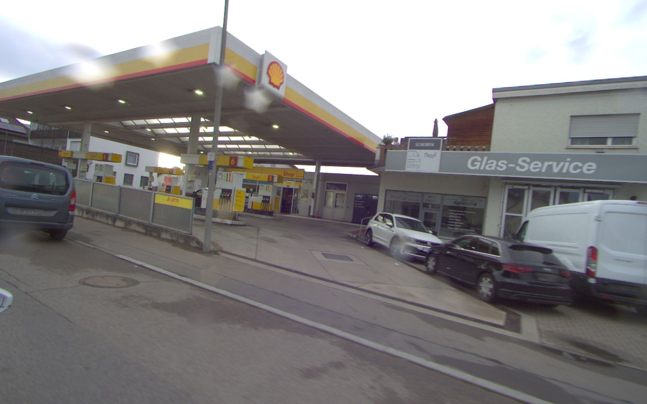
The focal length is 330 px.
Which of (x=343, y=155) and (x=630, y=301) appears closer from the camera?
(x=630, y=301)

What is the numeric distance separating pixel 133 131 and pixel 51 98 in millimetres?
7136

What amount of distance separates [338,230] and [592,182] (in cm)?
1227

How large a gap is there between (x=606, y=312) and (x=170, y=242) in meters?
11.3

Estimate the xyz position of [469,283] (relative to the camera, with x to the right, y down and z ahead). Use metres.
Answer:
(3.52, 1.71, 8.08)

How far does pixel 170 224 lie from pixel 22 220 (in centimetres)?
353

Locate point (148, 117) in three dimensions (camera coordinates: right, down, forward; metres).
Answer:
(-9.65, -4.94, 18.17)

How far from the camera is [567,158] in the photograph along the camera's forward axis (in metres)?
12.1

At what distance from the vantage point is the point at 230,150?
2791 cm

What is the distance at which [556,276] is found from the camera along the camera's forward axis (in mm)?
6920

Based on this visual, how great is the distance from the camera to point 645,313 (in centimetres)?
784

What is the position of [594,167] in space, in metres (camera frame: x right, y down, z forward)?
(9.50, -1.47, 11.71)

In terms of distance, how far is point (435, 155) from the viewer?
14.5 m

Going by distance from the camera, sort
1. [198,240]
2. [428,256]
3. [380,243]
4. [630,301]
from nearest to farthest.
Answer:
[630,301], [198,240], [428,256], [380,243]

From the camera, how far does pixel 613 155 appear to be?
1149 centimetres

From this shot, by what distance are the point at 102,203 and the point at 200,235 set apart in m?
4.51

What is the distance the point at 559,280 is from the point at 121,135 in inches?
1175

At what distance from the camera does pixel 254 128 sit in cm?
1807

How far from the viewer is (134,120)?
63.7ft

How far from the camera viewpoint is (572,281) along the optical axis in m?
6.96

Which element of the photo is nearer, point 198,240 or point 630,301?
point 630,301

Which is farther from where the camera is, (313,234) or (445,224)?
(445,224)

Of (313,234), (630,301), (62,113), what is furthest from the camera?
(62,113)
